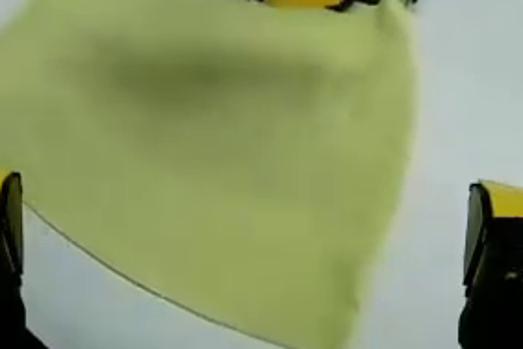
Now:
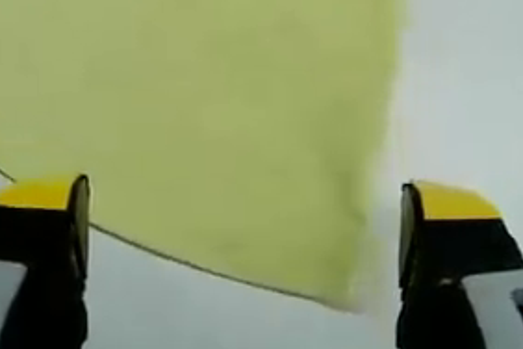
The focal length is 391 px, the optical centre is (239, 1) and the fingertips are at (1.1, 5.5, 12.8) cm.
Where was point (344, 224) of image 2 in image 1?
[342, 305]
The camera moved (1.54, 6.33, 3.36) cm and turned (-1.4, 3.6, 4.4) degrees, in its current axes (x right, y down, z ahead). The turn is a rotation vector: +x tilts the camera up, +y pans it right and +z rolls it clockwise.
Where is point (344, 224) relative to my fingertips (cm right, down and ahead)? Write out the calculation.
Same point in image 1: (342, 305)
Lens distortion: too large to triangulate
Depth ≈ 11.6 cm
Right of the camera ≈ 3.6 cm
Down from the camera ≈ 7.6 cm
Offset = (right, down, depth) − fingertips = (3.6, 7.6, 11.6) − (1.1, 5.5, 12.8) = (2.5, 2.1, -1.2) cm
Would the fingertips close on that exact spot? no
